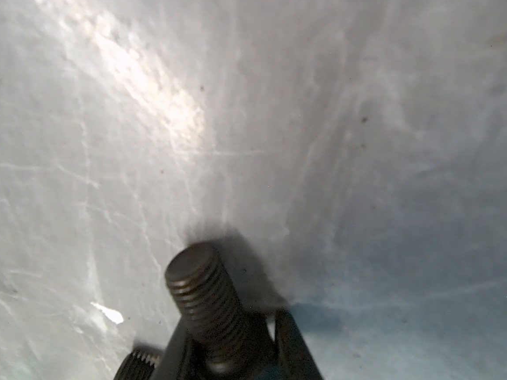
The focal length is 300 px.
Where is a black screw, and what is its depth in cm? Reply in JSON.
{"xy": [137, 367], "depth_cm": 11.7}
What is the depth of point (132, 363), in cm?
11.8
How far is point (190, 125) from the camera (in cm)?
6.7
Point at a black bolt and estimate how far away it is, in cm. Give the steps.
Pixel: (201, 287)
Edge pixels: (186, 323), (239, 299)
Span in pixels = √((239 − 186)² + (323 − 299)²) = 58 px
Real span ≈ 1.5 cm
Depth = focal length × real span / span in pixels = 300 × 1.5 / 58 = 7.8 cm
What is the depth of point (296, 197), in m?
0.072
